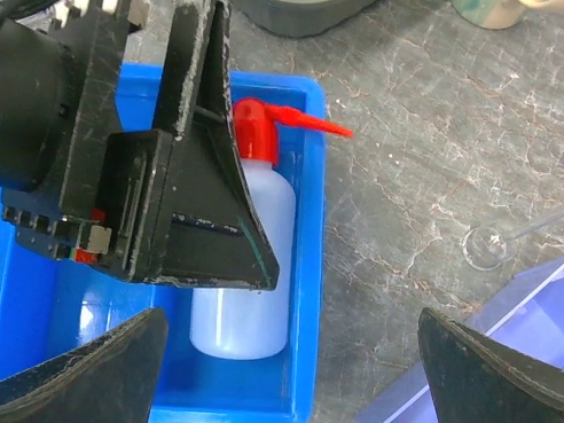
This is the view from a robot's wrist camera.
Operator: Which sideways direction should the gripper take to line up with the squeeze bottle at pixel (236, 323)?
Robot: left
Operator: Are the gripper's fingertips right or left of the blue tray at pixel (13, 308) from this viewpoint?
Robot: right
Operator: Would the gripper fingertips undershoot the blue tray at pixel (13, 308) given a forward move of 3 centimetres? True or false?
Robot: true
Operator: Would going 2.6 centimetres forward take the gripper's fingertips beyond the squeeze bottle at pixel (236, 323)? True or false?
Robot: false
